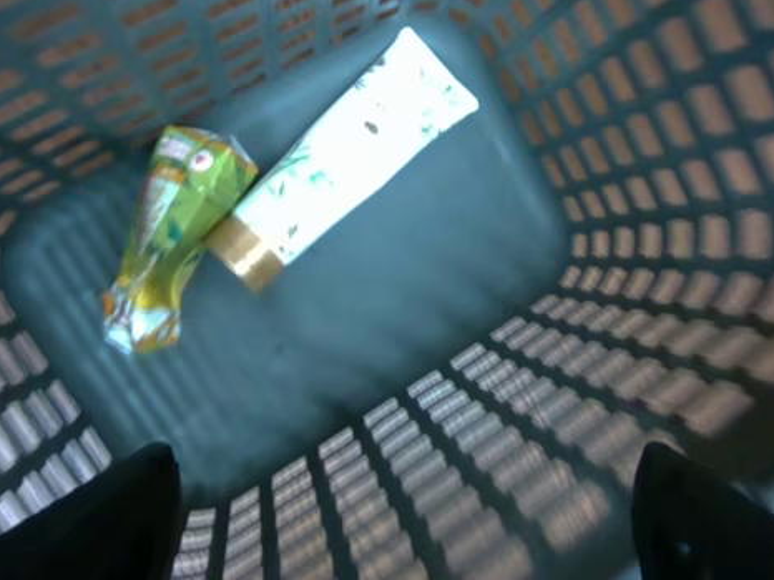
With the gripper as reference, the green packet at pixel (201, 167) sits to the left.
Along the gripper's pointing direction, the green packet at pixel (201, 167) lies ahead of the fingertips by 0.242 m.
